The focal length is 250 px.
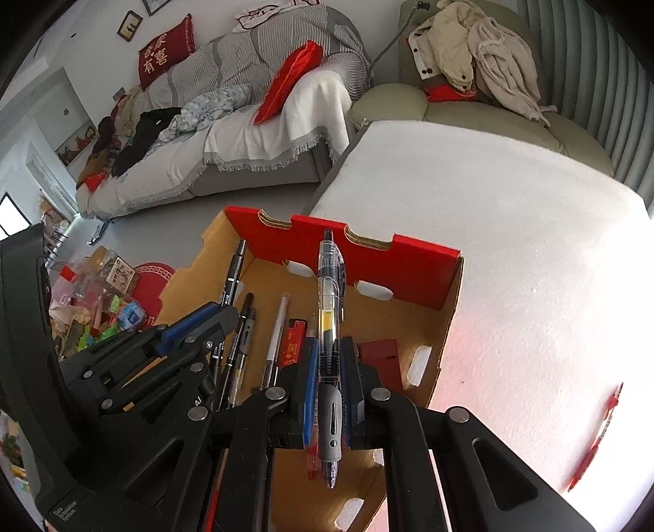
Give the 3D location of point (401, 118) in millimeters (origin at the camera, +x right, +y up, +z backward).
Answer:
(211, 468, -607)

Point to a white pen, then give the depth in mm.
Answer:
(278,331), 242 mm

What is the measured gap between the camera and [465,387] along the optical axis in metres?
0.182

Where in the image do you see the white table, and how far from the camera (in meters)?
(511, 229), 0.253 meters

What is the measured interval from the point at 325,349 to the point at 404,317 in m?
0.135

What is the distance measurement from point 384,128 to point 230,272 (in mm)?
444

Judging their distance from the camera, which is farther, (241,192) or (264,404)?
(241,192)

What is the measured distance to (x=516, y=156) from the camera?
321 mm

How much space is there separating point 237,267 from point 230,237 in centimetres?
10.5

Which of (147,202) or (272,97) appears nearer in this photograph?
(272,97)

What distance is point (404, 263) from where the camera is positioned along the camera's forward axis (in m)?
0.189

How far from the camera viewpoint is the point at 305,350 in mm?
106

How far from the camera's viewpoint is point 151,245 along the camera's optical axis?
4.019ft

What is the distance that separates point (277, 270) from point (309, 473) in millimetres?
218

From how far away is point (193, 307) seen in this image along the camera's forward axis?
230 mm

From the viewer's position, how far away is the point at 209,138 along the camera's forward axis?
2.914ft

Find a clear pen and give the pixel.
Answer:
[329,303]

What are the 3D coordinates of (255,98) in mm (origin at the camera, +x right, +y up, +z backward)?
(-408, 997, -1082)

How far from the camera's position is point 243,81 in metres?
1.031
